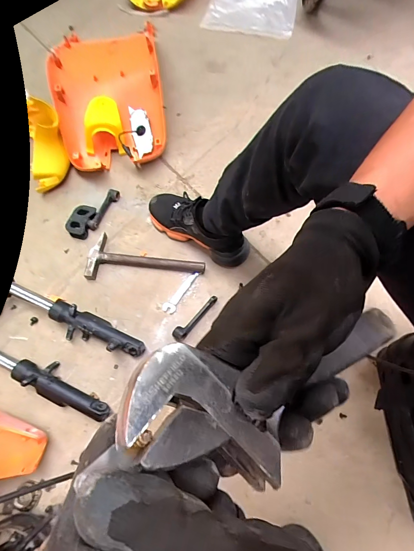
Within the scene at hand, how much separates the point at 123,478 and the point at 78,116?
1.087 metres

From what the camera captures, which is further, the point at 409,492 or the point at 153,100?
the point at 153,100

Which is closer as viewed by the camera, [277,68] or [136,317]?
[136,317]

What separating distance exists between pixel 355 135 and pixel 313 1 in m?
1.178

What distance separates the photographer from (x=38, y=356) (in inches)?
27.05

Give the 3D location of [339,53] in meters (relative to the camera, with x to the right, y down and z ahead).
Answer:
(0.464, -0.776, 1.102)

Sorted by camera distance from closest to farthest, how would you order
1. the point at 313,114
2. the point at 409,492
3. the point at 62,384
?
the point at 313,114
the point at 409,492
the point at 62,384

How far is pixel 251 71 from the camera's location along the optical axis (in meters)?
1.042

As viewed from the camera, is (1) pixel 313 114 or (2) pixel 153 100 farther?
(2) pixel 153 100

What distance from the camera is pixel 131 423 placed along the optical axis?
0.400ft

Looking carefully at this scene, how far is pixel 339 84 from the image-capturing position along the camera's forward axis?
1.019ft

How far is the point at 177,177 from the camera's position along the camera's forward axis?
88.7cm

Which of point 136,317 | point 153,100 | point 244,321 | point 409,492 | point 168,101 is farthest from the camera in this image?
point 168,101

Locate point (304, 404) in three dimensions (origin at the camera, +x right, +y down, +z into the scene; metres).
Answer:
(0.053, 0.070, 0.172)

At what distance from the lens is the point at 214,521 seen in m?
0.099

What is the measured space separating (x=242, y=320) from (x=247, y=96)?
3.528 ft

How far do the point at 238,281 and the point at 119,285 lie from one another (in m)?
0.279

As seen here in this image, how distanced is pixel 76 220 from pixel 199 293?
0.379 metres

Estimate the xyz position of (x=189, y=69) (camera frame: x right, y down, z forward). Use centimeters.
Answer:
(-5.8, -69.8, 106.7)

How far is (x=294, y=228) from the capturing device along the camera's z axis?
0.752 m

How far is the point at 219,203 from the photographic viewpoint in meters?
0.573

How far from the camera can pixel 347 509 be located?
1.774ft

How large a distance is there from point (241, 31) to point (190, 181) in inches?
29.56
